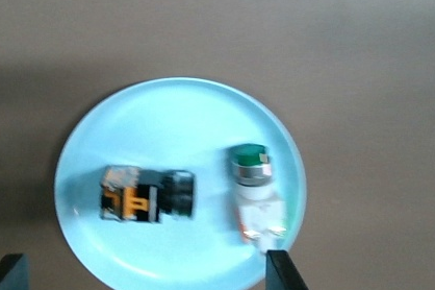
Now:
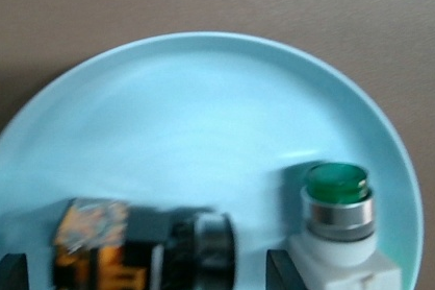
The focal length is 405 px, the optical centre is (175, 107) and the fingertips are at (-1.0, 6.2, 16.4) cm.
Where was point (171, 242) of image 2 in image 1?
[161, 186]
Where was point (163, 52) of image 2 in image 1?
[156, 86]
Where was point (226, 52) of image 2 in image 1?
[191, 85]
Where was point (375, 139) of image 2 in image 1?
[272, 132]
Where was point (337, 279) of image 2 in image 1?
[249, 205]
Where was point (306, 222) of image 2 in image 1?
[234, 176]
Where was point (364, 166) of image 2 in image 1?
[266, 145]
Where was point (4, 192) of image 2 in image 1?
[73, 161]
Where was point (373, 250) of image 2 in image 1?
[270, 191]
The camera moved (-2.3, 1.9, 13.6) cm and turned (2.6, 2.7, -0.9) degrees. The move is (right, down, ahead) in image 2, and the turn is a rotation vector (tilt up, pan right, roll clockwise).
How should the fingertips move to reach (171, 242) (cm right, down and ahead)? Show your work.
In image 1: (161, 186)
Lens distortion: small
Corrected for the turn = (161, 186) rotated by (-2.6, -2.7, 0.9) degrees = (140, 205)
Shift in y = 205 − 242 = -37 px
Pixels from centre = 205 − 107 = 98 px
Depth = (focal length × move down − pixels from centre × move ahead) / shift = (405 × 1.9 − 98 × 13.6) / (-37) = (769.5 − 1332.8) / (-37) = -563.3 / (-37) = 15.2 cm
Right of the camera = (x − centre x) × depth / focal length = (171 − 175) × 15.2 / 405 = -0.2 cm
Down from the camera = (y − centre y) × depth / focal length = (242 − 107) × 15.2 / 405 = 5.1 cm
Offset = (right, down, depth) − fingertips = (-0.2, 5.1, 15.2) − (-1.0, 6.2, 16.4) = (0.8, -1.1, -1.2) cm
Between the fingers? maybe
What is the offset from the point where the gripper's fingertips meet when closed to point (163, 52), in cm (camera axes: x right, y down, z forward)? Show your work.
In image 1: (156, 86)
Lens distortion: small
Corrected for the turn = (156, 86) rotated by (-2.6, -2.7, 0.9) degrees = (137, 104)
Shift in y = 104 − 52 = 52 px
Pixels from centre = 104 − 107 = -3 px
Depth = (focal length × move down − pixels from centre × move ahead) / shift = (405 × 1.9 − (-3) × 13.6) / 52 = (769.5 − (-40.8)) / 52 = 810.3 / 52 = 15.6 cm
Right of the camera = (x − centre x) × depth / focal length = (163 − 175) × 15.6 / 405 = -0.5 cm
Down from the camera = (y − centre y) × depth / focal length = (52 − 107) × 15.6 / 405 = -2.1 cm
Offset = (right, down, depth) − fingertips = (-0.5, -2.1, 15.6) − (-1.0, 6.2, 16.4) = (0.5, -8.3, -0.8) cm
Between the fingers? no
